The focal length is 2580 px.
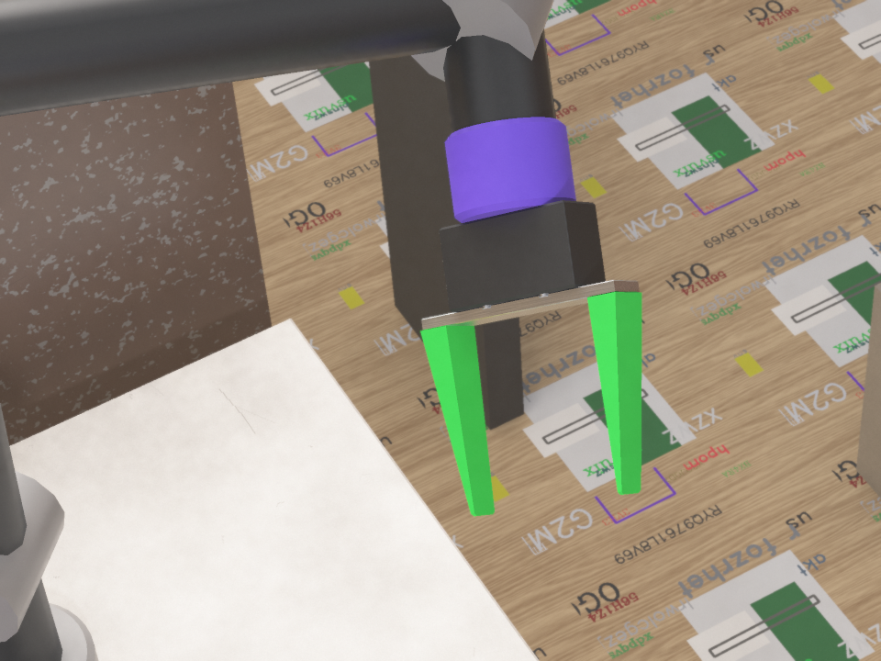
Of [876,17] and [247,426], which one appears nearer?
[247,426]

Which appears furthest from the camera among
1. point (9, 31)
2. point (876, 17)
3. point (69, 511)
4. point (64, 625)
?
point (876, 17)

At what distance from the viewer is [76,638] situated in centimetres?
151.3

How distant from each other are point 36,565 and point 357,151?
1.704 meters

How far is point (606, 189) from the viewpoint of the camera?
301.4 cm

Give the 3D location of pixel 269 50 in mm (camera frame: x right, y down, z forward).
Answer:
(-80, -131, 1210)

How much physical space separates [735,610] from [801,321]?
0.398m

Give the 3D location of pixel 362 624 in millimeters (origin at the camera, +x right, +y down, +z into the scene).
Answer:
(-47, 176, 1550)

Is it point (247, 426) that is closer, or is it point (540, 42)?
point (540, 42)

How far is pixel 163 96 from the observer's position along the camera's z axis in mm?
1621

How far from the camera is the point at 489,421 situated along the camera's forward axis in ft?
9.088

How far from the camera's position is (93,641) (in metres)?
1.515

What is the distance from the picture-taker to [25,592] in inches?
55.30

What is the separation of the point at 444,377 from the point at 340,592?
321 mm

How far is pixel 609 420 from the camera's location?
1.227 meters

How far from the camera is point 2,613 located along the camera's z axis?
4.590 feet

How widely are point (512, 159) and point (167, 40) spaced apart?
0.177 m

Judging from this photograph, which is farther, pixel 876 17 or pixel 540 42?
pixel 876 17

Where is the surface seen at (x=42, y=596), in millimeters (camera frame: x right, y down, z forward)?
(-224, 150, 1456)

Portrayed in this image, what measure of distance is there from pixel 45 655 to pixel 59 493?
0.570ft

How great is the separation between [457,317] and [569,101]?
186.2 centimetres

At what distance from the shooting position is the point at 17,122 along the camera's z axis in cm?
157.3

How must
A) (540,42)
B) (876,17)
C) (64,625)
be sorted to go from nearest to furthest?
(540,42), (64,625), (876,17)
